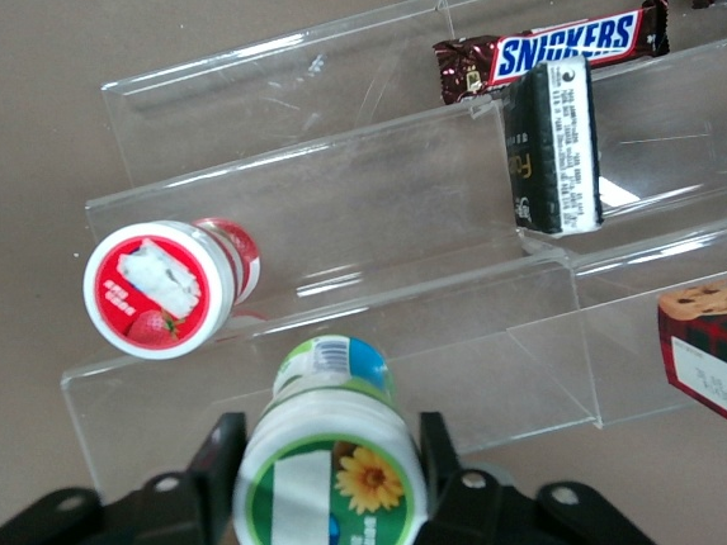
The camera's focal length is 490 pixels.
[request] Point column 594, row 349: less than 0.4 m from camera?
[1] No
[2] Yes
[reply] 2
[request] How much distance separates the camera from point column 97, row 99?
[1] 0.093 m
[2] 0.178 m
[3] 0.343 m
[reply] 3
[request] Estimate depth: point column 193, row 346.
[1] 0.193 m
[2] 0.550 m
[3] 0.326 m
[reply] 1
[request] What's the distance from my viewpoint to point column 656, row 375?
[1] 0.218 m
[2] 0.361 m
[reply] 1
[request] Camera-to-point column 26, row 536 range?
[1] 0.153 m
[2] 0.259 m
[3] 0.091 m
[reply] 3
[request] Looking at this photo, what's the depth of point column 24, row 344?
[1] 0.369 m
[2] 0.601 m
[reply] 1
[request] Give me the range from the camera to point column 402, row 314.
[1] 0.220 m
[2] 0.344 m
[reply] 1
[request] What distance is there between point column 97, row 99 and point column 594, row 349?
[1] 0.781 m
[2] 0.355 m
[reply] 2
